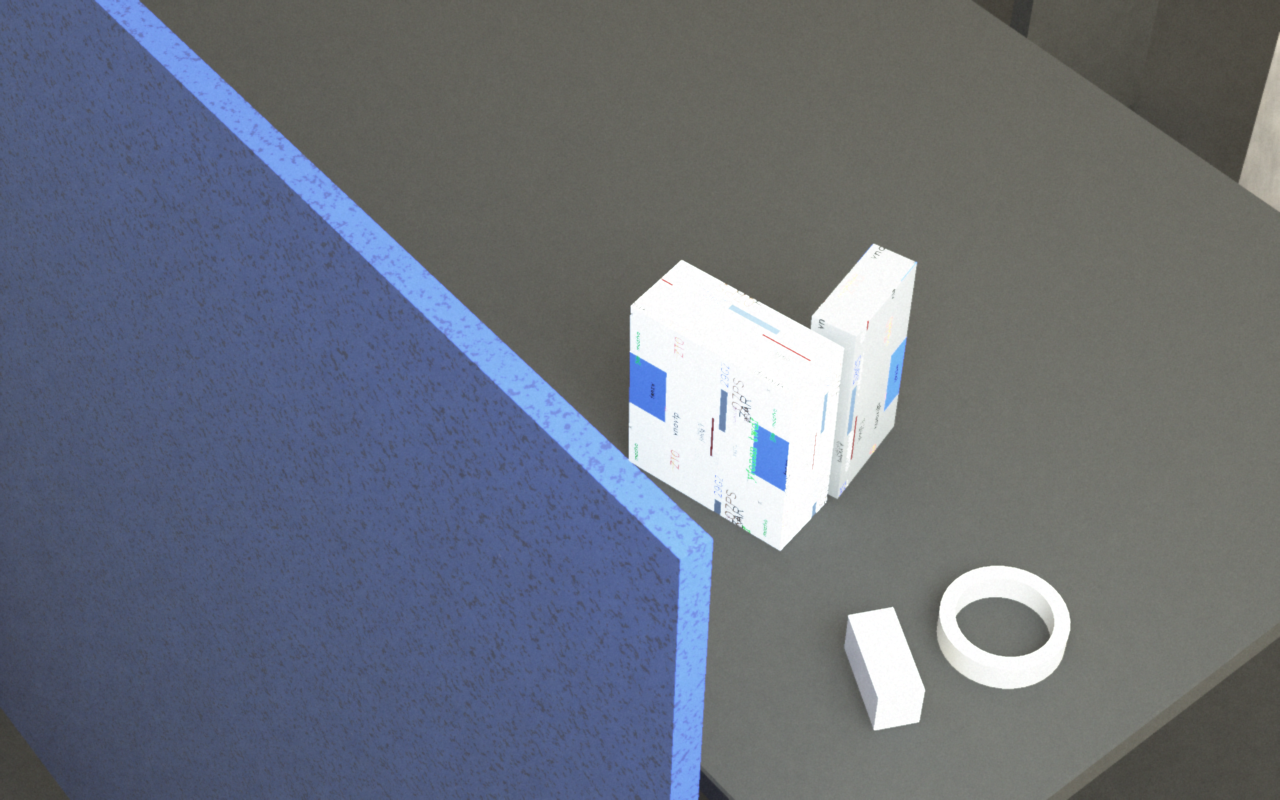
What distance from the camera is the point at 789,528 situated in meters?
1.807

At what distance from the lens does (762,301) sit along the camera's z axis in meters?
2.003

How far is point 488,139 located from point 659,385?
45.7cm

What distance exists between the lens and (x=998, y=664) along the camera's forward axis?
1712mm

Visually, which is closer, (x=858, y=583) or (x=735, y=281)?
(x=858, y=583)

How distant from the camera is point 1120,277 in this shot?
202.9cm

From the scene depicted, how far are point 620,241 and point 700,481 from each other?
313 millimetres

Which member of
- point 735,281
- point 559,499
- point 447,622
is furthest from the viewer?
point 735,281

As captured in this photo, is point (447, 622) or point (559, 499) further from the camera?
point (447, 622)

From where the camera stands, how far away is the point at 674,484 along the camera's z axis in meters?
1.853

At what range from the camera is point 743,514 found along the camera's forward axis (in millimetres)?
1815

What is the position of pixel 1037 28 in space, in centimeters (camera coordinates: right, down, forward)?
(57.3, -53.6, 331.0)

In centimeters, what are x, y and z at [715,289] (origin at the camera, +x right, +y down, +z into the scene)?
(5.8, -8.5, 175.6)

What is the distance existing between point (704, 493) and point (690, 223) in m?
0.333

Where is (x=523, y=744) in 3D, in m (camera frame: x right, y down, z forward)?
(-0.069, 0.205, 1.365)

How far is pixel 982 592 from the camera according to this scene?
1.778 meters

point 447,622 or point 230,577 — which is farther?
point 230,577

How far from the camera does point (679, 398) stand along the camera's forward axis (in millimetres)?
1776

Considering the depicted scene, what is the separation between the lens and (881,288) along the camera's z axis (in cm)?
174.6

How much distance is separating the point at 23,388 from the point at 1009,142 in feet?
3.026

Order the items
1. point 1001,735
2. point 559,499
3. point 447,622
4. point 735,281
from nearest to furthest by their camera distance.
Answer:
point 559,499
point 447,622
point 1001,735
point 735,281

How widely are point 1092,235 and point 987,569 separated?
0.427m

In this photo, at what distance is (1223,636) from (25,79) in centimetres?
97.3
